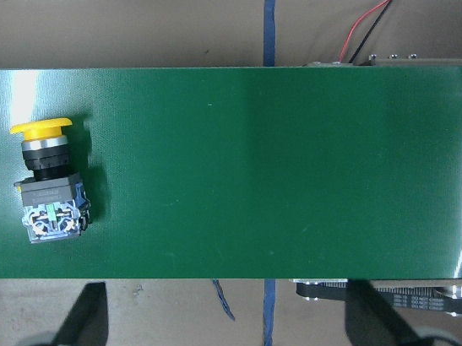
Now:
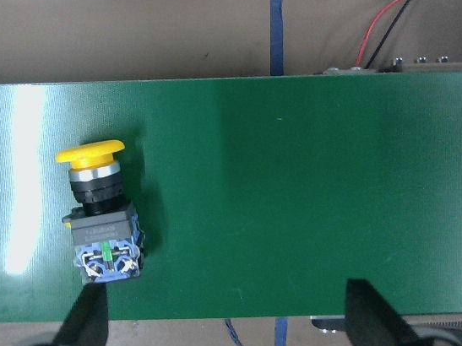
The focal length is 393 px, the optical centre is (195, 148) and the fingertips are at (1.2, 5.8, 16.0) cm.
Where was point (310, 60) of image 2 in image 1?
[299, 57]
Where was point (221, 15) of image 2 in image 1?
[220, 17]
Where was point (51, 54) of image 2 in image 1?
[66, 47]
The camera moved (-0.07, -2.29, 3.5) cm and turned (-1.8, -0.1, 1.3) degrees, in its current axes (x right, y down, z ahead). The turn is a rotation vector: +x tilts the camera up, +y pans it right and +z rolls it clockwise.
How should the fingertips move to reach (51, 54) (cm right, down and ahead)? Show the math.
Same point in image 1: (66, 47)
Lens distortion: small
Corrected for the turn = (66, 47) rotated by (1.8, 0.1, -1.3) degrees = (63, 37)
Shift in y = 37 - 54 = -17 px
Pixels from centre = 37 - 148 = -111 px
Depth = (focal length × move down - pixels from centre × move ahead) / shift = (393 × (-2.29) - (-111) × 3.5) / (-17) = (-899.97 - (-388.5)) / (-17) = -511.47 / (-17) = 30.1 cm
Right of the camera = (x - centre x) × depth / focal length = (51 - 195) × 30.1 / 393 = -11.0 cm
Down from the camera = (y - centre y) × depth / focal length = (54 - 148) × 30.1 / 393 = -7.2 cm
From the fingertips = (right, down, depth) - fingertips = (-11.0, -7.2, 30.1) - (1.2, 5.8, 16.0) = (-12.2, -13.0, 14.1) cm
Would closing now pinch that exact spot? no
